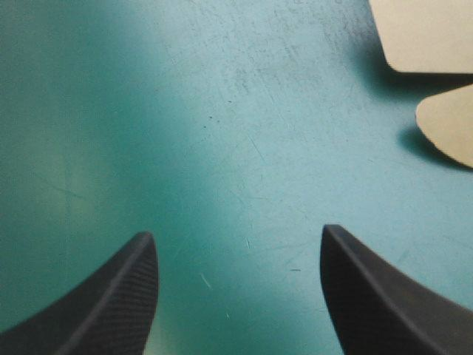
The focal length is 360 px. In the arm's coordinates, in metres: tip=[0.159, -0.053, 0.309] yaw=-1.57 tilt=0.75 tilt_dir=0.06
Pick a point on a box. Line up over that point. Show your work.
Box: pixel (432, 33)
Spot straight below the gripper: (251, 290)
Error right in the image ≈ 0.218 m
Error up in the image ≈ 0.271 m
Image right, in the arm's axes = (cos(yaw), sin(yaw)) = (cos(-1.57), sin(-1.57)) = (0.001, -1.000)
Image up, in the arm's axes = (-sin(yaw), cos(yaw)) = (1.000, 0.001)
Move = error right × image right + error up × image up = 0.218 × (0.001, -1.000) + 0.271 × (1.000, 0.001) = (0.271, -0.218) m
Target = tip + move = (0.159, -0.053) + (0.271, -0.218) = (0.430, -0.271) m
Length of the move = √(0.271² + (-0.218)²) = 0.348 m
Lined up already (within 0.02 m)? 0.348 ≥ 0.02, so no
